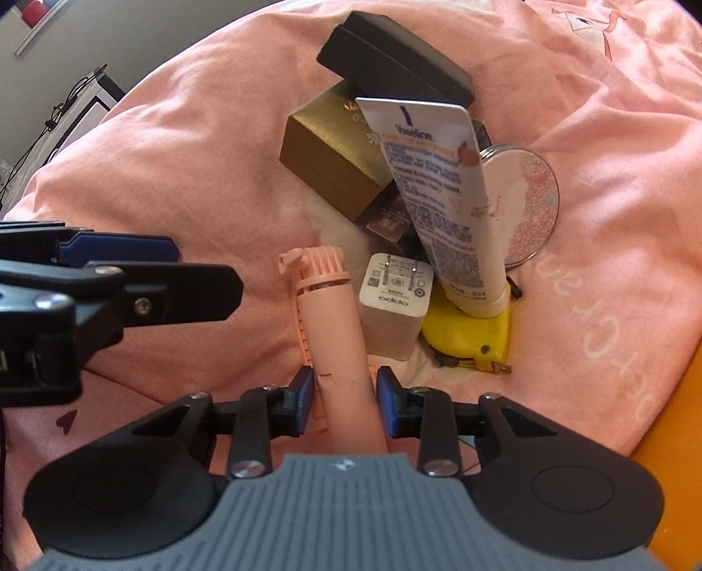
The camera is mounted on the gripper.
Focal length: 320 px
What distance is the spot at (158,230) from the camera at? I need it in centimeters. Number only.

14.1

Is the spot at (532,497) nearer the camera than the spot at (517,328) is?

yes

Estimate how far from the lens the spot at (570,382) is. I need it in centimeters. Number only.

12.9

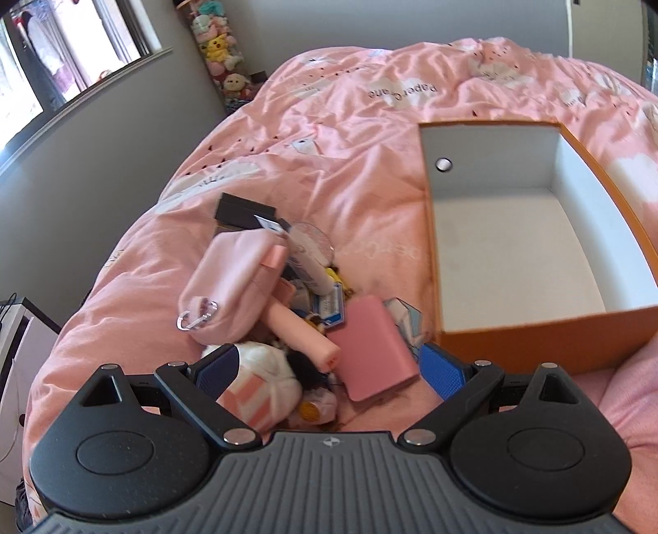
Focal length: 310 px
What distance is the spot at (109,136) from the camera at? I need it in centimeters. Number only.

114.4

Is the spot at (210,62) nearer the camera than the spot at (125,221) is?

no

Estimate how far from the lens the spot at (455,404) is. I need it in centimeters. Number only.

7.1

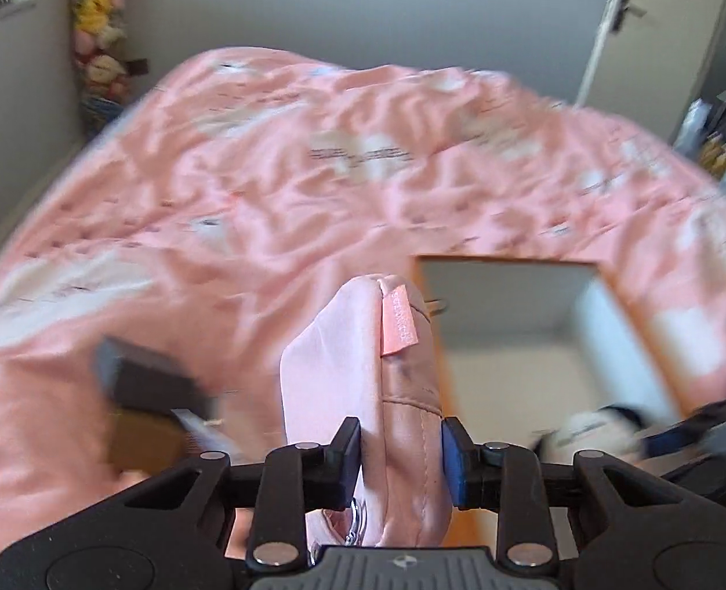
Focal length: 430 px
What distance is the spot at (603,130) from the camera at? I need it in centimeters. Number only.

104.8

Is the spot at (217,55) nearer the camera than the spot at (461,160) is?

no

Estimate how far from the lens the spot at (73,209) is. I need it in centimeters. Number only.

52.4

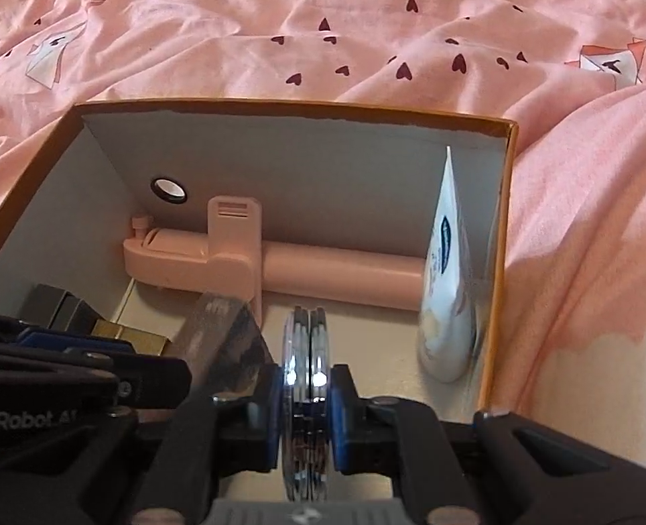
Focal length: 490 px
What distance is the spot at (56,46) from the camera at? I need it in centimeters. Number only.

43.7

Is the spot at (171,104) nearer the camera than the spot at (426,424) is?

no

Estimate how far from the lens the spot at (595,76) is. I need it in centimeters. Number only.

30.2

